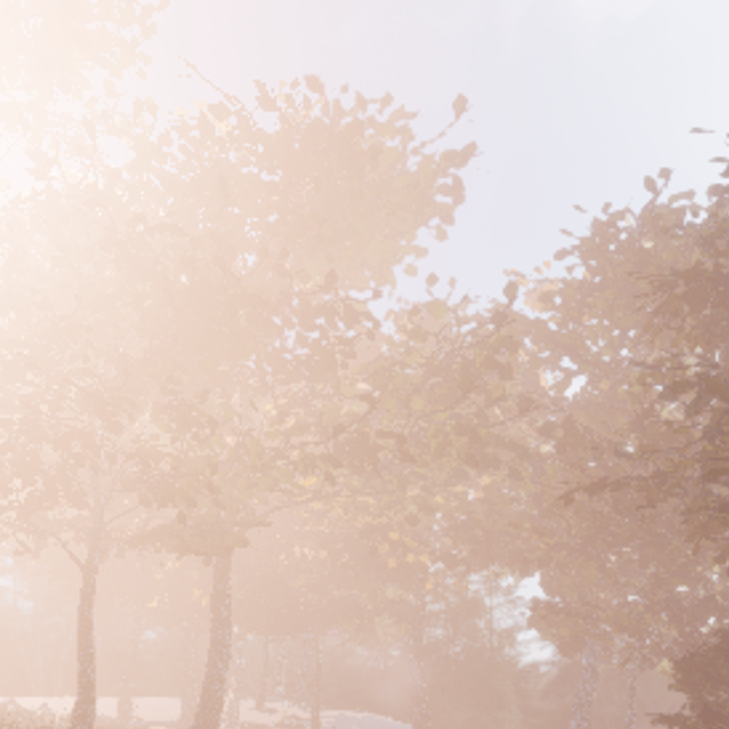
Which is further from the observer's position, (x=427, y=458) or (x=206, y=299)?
(x=427, y=458)

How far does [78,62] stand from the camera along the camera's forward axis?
49.2 metres

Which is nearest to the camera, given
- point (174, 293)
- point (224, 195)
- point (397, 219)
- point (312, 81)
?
point (174, 293)

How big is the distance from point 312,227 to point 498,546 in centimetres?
2524

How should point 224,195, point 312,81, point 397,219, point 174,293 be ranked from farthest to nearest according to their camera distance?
point 397,219
point 312,81
point 224,195
point 174,293

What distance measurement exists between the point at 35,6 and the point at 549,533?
124ft

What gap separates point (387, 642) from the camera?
214 feet

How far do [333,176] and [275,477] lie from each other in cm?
1687

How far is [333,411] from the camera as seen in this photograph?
42.3 metres

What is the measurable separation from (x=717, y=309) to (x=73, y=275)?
85.2ft

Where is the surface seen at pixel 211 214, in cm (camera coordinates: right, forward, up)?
(-751, 4217, 684)

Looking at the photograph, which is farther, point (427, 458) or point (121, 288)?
point (427, 458)

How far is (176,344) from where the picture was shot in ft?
115

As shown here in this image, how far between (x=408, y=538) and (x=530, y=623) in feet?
34.6

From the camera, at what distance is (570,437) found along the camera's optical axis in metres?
45.9

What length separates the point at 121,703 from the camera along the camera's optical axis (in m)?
58.2

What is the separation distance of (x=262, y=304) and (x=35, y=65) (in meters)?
20.3

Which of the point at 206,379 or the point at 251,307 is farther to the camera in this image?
the point at 206,379

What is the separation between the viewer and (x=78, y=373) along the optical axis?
1241 inches

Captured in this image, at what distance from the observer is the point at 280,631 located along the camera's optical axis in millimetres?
64900

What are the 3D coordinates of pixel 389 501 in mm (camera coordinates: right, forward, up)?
(1297, 48475, -7968)

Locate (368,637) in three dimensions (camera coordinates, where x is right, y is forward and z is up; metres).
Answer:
(0.27, 64.09, -21.28)

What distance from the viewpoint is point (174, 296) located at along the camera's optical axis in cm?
3374
